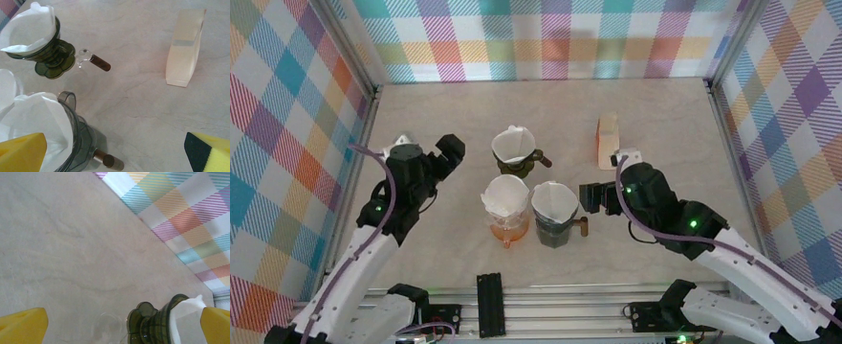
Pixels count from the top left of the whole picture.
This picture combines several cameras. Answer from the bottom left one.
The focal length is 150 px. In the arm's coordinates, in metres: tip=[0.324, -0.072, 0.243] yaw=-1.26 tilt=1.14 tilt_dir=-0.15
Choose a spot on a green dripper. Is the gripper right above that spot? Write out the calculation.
Green dripper: at (156, 329)
Where the gripper would land: (22, 330)
Offset right in the picture ≈ 0.125 m
Offset up in the picture ≈ -0.001 m
Picture right, in the arm's axes = (cos(yaw), sin(yaw)) = (cos(-1.26), sin(-1.26)) = (0.306, -0.952)
Picture up, in the arm's axes = (-sin(yaw), cos(yaw)) = (0.952, 0.306)
Move = offset right × picture right + offset up × picture up = 0.125 × (0.306, -0.952) + (-0.001) × (0.952, 0.306) = (0.037, -0.119) m
New position = tip + move = (0.324, -0.072) + (0.037, -0.119) = (0.361, -0.191) m
Distance to move = √(0.037² + (-0.119)²) = 0.125 m
Lined up (within 0.02 m)? 0.125 ≥ 0.02, so no
